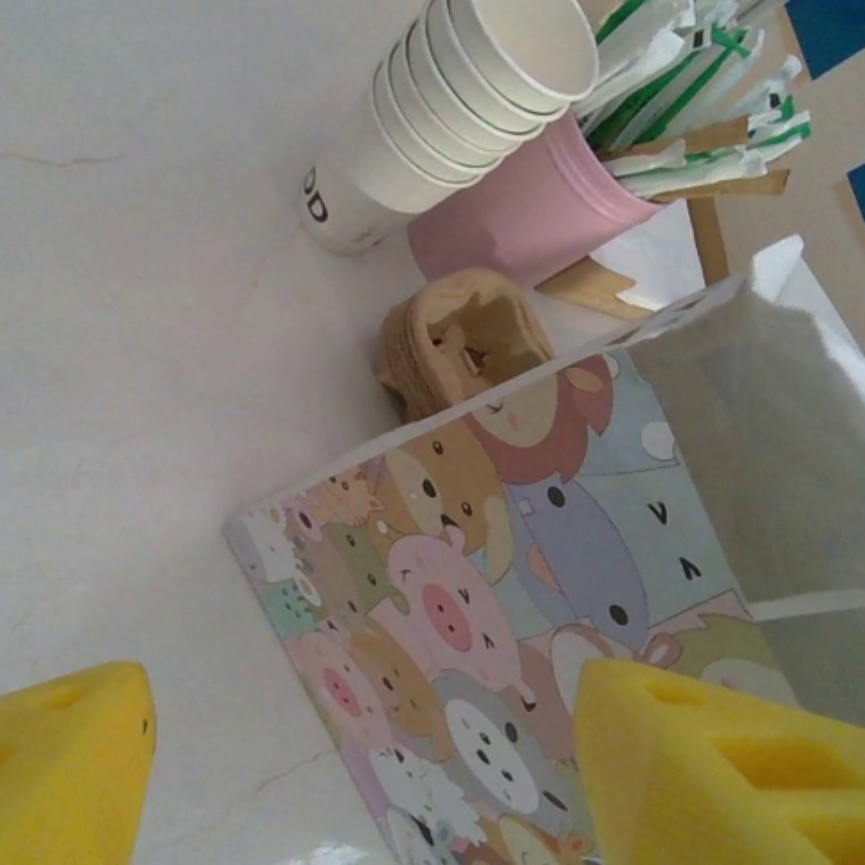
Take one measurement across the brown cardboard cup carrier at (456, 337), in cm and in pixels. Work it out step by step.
Physical span ≈ 10.8 cm
Endpoints: (377, 377), (529, 302)
Span in pixels = √((529 − 377)² + (377 − 302)²) = 169 px
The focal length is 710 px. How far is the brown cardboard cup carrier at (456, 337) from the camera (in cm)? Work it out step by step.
Depth = focal length × physical span ÷ span in pixels = 710 × 10.8 ÷ 169 = 45.4 cm
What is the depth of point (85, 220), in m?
0.392
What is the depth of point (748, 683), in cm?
17.3
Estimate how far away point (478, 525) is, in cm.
22.5
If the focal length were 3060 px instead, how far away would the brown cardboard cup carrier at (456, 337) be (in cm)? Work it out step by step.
Depth = focal length × physical span ÷ span in pixels = 3060 × 10.8 ÷ 169 = 195.6 cm
